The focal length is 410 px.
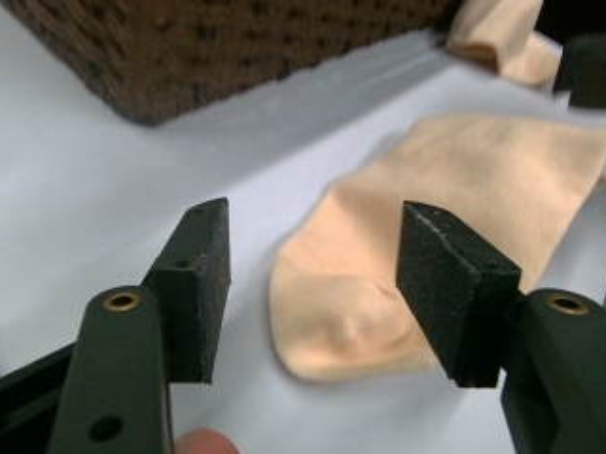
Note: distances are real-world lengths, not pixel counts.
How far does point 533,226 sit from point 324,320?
0.245ft

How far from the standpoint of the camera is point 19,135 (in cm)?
13.6

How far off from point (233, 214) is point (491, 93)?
0.726 feet

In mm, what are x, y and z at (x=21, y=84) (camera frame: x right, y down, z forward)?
(-109, -55, 150)

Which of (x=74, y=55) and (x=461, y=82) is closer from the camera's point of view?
(x=74, y=55)

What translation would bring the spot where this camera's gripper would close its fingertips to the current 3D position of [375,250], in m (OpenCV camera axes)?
(0.023, 0.002, 0.035)

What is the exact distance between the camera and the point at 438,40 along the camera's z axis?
0.31 m

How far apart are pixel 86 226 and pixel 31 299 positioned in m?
0.03

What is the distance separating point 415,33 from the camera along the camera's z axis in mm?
303

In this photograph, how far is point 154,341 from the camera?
0.06 meters

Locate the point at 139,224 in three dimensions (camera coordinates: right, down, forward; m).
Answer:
(-0.054, -0.001, 0.131)

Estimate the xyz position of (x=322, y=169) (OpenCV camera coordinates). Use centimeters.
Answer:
(0.8, -2.5, 17.9)

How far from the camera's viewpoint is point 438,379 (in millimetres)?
135

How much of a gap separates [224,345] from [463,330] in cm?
7.0

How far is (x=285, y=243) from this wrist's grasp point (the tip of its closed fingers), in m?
0.03

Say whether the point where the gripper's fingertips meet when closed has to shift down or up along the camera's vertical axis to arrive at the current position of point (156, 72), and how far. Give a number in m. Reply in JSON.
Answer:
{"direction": "up", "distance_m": 0.061}

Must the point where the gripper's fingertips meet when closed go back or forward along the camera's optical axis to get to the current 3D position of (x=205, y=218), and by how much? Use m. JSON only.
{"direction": "back", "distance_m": 0.023}

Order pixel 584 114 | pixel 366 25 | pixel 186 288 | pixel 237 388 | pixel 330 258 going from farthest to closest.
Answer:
pixel 584 114 → pixel 366 25 → pixel 330 258 → pixel 237 388 → pixel 186 288

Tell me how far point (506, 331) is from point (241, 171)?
0.378 feet

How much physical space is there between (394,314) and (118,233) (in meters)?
0.09

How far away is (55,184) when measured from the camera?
0.13 meters

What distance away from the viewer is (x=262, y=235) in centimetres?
14.6

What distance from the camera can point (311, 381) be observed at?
0.392 feet

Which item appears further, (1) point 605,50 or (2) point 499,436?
(1) point 605,50

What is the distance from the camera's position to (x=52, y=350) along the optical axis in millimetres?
100

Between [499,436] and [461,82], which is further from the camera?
[461,82]

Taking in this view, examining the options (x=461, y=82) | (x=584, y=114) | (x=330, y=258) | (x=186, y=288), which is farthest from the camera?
(x=584, y=114)
